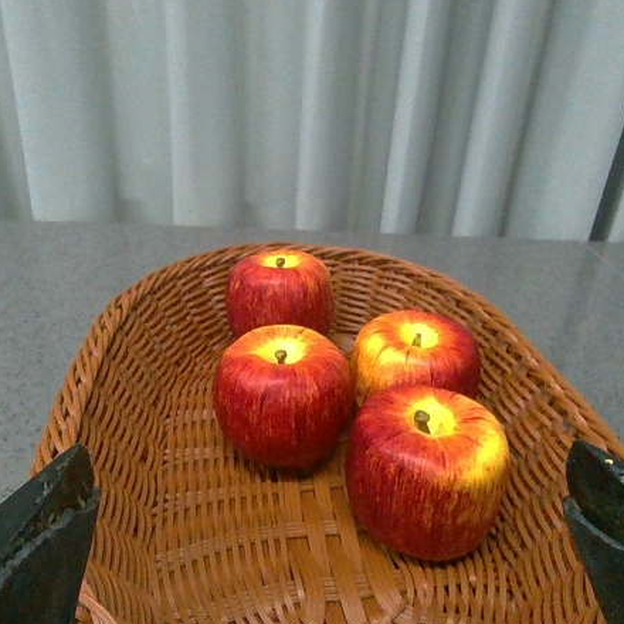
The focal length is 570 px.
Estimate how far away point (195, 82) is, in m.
0.58
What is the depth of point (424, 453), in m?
0.22
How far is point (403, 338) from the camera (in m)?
0.29
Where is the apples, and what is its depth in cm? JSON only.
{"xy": [282, 396], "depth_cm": 26.1}
